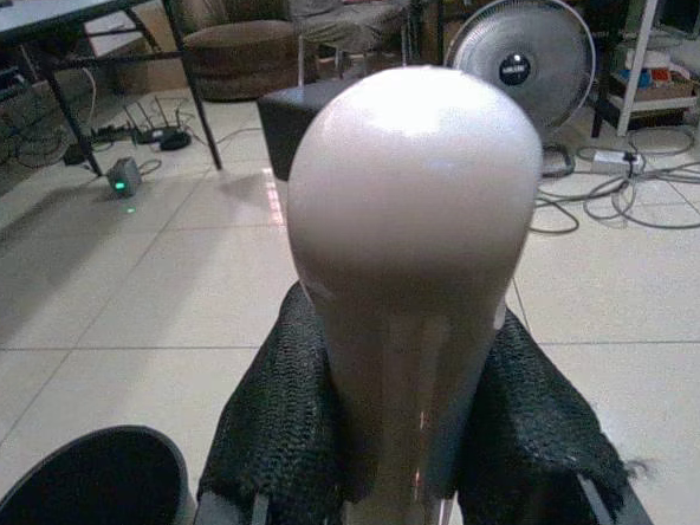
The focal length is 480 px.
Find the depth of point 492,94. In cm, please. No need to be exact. 6cm
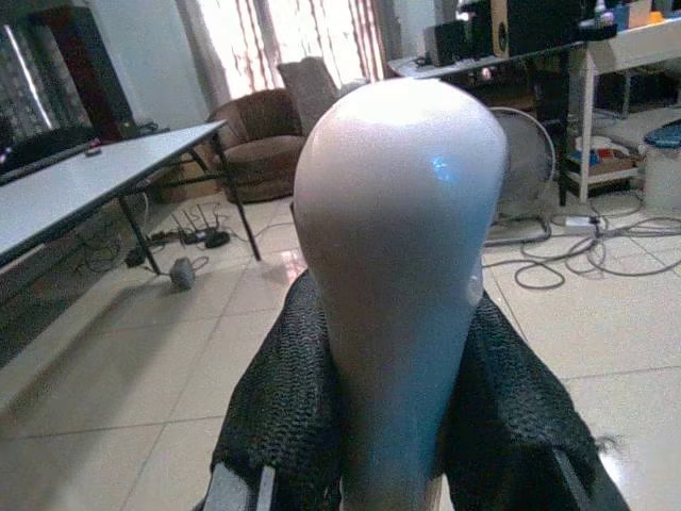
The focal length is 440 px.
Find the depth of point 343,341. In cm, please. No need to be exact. 6cm
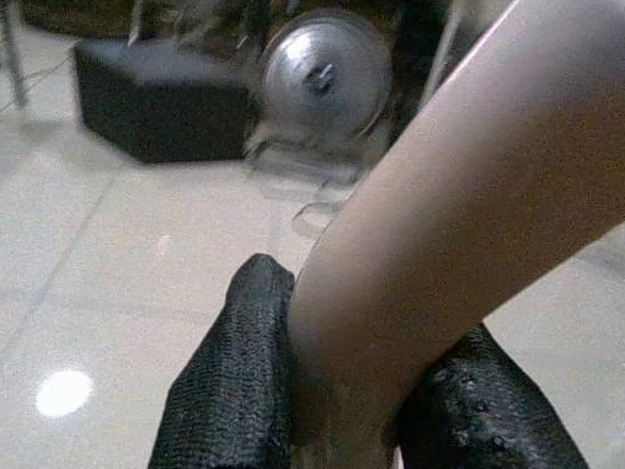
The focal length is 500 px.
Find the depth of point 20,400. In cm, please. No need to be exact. 88cm
